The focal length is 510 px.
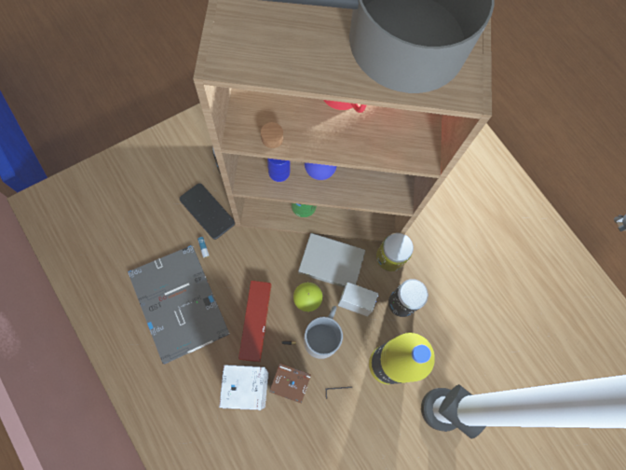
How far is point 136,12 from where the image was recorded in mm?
2362

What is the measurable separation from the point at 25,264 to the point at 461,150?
0.92 metres

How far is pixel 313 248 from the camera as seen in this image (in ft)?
3.97

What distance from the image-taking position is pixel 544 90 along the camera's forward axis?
235.3 cm

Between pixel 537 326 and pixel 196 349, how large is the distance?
31.58 inches

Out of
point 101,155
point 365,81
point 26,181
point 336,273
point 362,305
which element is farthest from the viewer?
point 26,181

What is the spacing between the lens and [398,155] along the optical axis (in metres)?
0.87

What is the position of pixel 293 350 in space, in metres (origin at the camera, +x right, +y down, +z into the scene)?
(-0.043, 0.262, 1.160)

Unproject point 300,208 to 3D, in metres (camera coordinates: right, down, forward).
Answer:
(-0.029, -0.061, 1.183)

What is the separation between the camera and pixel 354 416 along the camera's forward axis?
1123 millimetres

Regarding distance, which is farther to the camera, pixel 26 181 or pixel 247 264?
pixel 26 181

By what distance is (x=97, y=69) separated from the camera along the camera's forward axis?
2261mm

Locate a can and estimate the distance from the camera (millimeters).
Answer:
(408, 297), 1085 millimeters

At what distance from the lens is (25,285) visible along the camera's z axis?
102.7cm

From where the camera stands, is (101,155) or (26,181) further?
(26,181)

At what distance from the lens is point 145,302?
116.3cm

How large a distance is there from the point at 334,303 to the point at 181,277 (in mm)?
361

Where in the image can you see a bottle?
(402, 360)

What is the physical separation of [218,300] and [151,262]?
0.18 metres

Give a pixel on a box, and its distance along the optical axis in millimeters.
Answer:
[358, 299], 1124 millimeters
